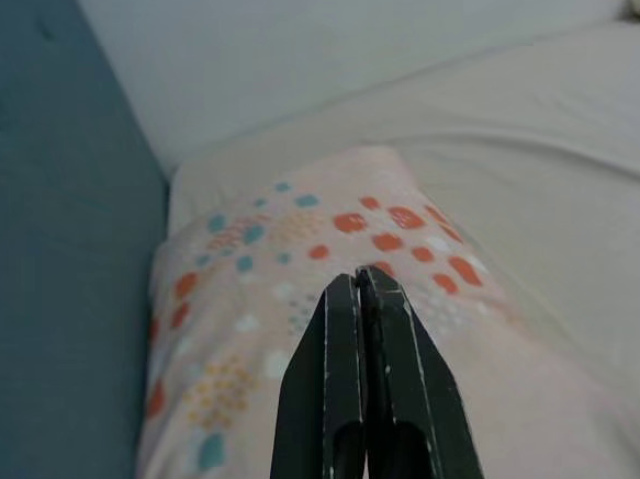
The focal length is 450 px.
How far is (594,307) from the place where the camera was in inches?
17.68

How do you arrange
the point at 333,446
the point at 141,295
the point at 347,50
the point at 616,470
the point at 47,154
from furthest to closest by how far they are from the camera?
the point at 347,50, the point at 141,295, the point at 47,154, the point at 616,470, the point at 333,446

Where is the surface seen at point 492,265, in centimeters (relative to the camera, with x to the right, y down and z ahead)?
(19.7, 3.0, 51.4)

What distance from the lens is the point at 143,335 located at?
0.441 metres

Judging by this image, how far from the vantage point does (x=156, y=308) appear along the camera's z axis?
0.451 metres

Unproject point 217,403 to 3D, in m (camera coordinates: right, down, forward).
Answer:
(-0.073, 0.116, 0.317)

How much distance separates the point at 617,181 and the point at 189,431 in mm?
567

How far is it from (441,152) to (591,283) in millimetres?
302

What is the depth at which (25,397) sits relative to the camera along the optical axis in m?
0.249

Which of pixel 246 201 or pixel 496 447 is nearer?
pixel 496 447

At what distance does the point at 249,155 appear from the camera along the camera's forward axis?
0.805 meters

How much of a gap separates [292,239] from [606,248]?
1.153 ft

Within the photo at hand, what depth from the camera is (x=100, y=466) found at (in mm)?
297

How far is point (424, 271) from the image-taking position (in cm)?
37.5

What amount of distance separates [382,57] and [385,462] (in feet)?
2.878

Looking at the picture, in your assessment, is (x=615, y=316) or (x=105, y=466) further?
(x=615, y=316)

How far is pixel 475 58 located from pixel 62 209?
808mm

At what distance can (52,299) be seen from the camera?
0.306 metres

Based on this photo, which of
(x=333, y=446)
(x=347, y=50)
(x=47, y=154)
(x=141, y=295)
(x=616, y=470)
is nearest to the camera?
(x=333, y=446)

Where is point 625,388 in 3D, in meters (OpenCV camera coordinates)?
(0.265, 0.130, 0.386)

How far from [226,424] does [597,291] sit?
391 millimetres

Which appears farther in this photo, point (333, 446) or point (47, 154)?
point (47, 154)

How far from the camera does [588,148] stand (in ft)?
2.026
